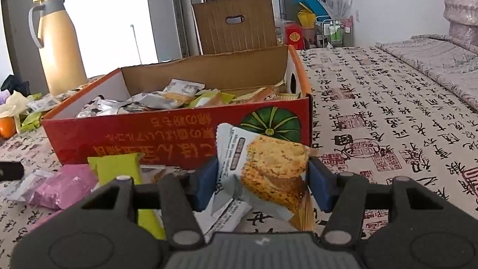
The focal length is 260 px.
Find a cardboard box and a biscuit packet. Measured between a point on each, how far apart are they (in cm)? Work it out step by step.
Cardboard box: pixel (230, 25), depth ~ 119.6 cm
Biscuit packet: pixel (261, 171), depth ~ 12.2 cm
Difference across the image ~ 42.7 cm
Depth difference = 119.6 - 12.2 = 107.4 cm
Straight-line distance = sqrt(difference across the image**2 + depth difference**2) = sqrt(42.7**2 + 107.4**2) = 115.6 cm
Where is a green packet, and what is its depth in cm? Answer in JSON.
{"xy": [107, 167], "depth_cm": 17.8}
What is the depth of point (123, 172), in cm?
17.6
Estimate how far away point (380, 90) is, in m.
0.381
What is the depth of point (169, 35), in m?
3.077
